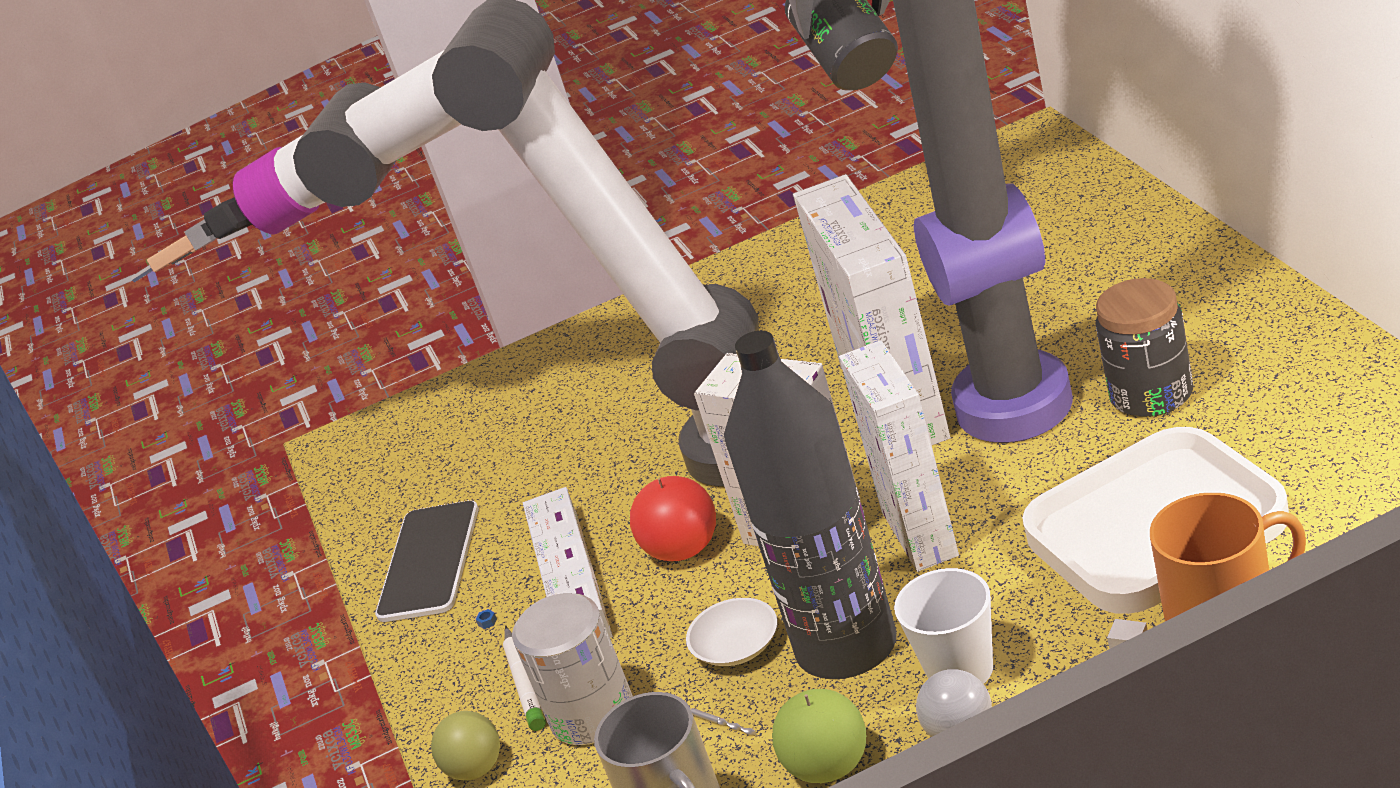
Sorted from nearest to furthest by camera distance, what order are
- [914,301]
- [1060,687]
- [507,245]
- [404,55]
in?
[1060,687] → [914,301] → [404,55] → [507,245]

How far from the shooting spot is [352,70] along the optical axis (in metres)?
4.675

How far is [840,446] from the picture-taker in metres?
1.532

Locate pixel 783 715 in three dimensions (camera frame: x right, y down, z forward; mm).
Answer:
(64, 247, 1520)

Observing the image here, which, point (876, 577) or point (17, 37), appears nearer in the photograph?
point (876, 577)

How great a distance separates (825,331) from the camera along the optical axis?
2.053 metres

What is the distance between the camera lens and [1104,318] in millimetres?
1754

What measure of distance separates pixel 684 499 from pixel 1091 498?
0.357 m

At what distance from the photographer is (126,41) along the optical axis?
4.514m

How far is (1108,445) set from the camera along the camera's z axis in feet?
5.839

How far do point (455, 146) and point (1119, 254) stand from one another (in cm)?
131.8

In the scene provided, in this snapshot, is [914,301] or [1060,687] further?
[914,301]

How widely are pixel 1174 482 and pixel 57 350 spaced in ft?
9.079

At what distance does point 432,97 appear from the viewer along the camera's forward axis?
172.9 cm

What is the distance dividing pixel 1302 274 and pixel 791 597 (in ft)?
2.176

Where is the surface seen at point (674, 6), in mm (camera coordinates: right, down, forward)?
(-58, -875, 4476)

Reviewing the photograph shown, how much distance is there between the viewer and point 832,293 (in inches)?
73.28
